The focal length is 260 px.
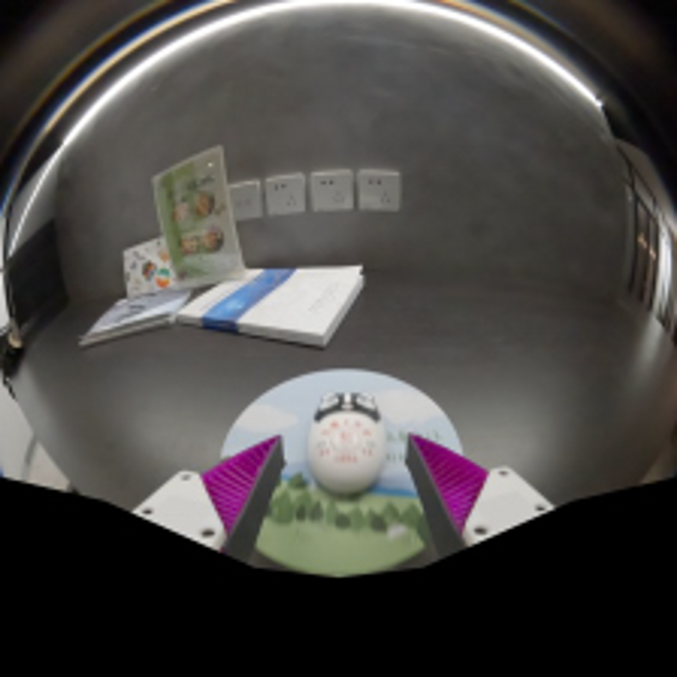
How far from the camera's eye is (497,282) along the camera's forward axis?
21.57 inches

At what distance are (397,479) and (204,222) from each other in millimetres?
589

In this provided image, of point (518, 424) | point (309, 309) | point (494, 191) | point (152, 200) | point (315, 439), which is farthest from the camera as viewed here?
point (152, 200)

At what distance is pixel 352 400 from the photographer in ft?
0.741

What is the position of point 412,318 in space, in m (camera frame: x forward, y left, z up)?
(0.411, -0.117, 0.030)

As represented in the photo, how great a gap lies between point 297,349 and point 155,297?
1.527ft

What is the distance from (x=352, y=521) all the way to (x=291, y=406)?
13.4cm

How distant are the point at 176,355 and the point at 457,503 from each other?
408 millimetres

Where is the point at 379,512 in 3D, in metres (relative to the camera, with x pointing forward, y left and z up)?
(0.168, -0.031, -0.133)

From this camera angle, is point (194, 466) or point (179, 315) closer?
point (194, 466)

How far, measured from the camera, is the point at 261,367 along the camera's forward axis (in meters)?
0.326

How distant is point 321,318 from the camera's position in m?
0.375

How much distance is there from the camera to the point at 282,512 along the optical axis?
169mm

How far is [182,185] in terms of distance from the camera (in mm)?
439

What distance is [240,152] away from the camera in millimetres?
467

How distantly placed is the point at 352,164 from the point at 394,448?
1.769 feet

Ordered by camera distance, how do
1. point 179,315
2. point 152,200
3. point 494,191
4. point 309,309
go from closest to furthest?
point 309,309
point 179,315
point 494,191
point 152,200

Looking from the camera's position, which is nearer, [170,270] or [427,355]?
[427,355]

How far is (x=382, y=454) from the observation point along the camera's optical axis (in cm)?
18.8

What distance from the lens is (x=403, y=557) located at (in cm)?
13.2

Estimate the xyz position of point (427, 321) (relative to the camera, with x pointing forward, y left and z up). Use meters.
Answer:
(0.401, -0.139, 0.025)

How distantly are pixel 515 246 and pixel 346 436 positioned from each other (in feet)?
2.105
